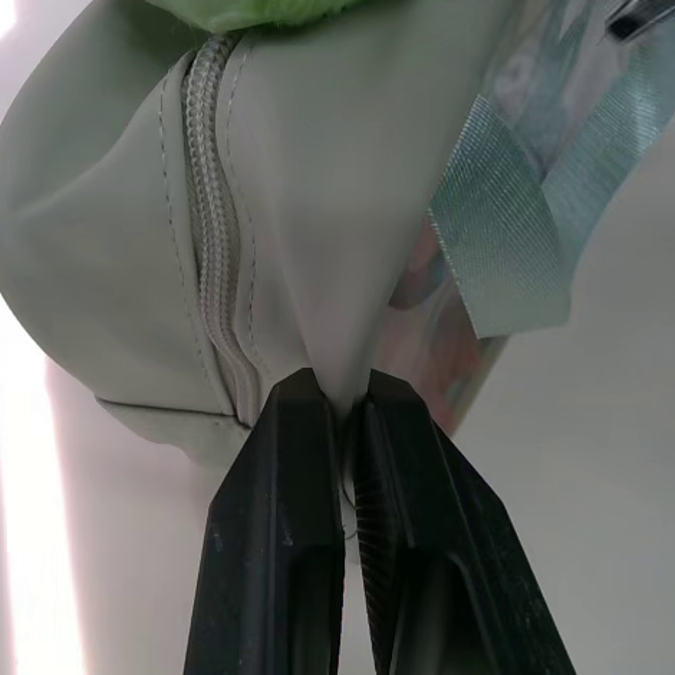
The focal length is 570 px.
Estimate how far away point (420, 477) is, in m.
0.07
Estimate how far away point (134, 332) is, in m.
0.12
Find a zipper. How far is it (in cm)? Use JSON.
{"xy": [210, 230], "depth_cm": 9.5}
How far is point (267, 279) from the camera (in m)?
0.10
